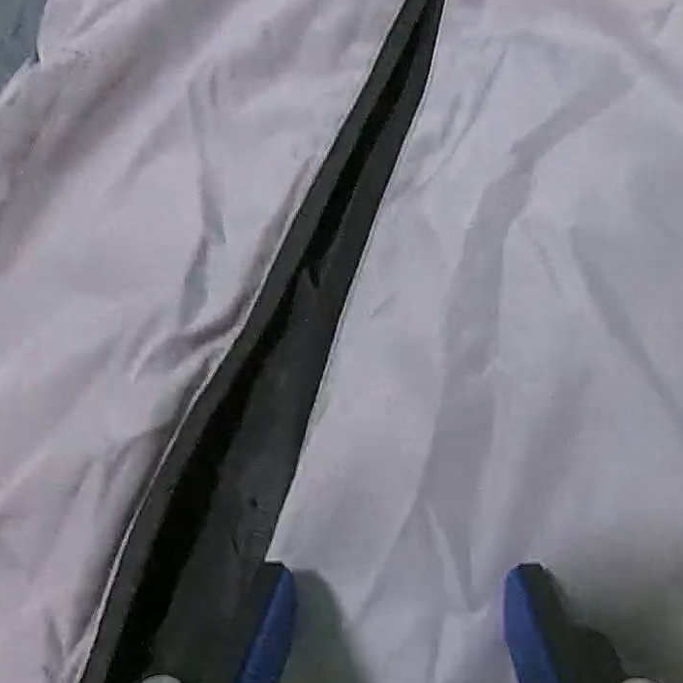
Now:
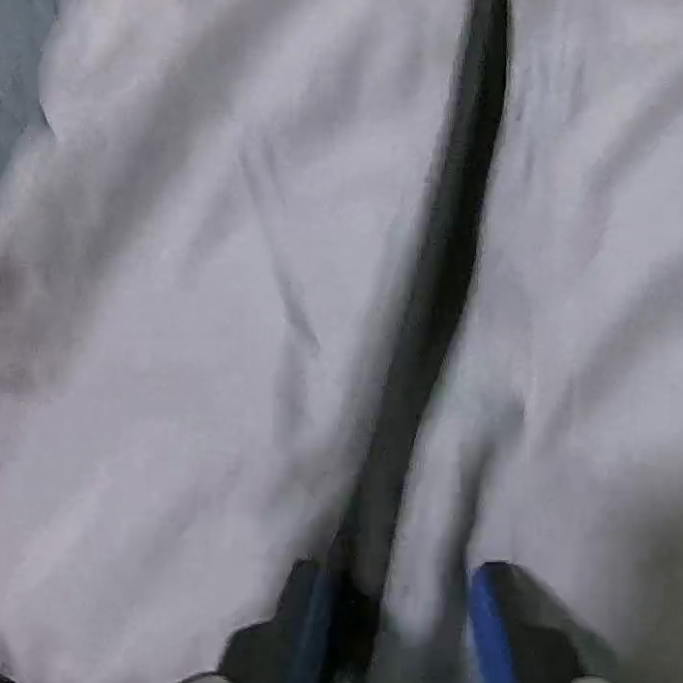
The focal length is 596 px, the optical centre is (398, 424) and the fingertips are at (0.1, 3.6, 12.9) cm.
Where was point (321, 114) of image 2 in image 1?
[266, 63]
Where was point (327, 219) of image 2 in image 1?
[254, 144]
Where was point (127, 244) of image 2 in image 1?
[84, 153]
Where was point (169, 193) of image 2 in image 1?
[129, 114]
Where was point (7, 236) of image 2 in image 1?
out of view
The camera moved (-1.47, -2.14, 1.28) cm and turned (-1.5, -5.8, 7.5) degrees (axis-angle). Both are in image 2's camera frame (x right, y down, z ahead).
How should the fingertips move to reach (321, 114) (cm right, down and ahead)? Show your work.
Match in image 1: (266, 63)
Lens distortion: too large to triangulate
Depth ≈ 14.8 cm
Right of the camera ≈ -2.1 cm
Down from the camera ≈ -8.6 cm
Offset = (right, down, depth) - fingertips = (-2.1, -8.6, 14.8) - (0.1, 3.6, 12.9) = (-2.2, -12.2, 1.9) cm
Between the fingers? no
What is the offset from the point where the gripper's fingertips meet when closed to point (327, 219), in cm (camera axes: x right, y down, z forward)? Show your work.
Match in image 1: (254, 144)
Lens distortion: too large to triangulate
Depth ≈ 14.0 cm
Right of the camera ≈ -1.7 cm
Down from the camera ≈ -5.1 cm
Offset = (right, down, depth) - fingertips = (-1.7, -5.1, 14.0) - (0.1, 3.6, 12.9) = (-1.8, -8.7, 1.1) cm
Between the fingers? no
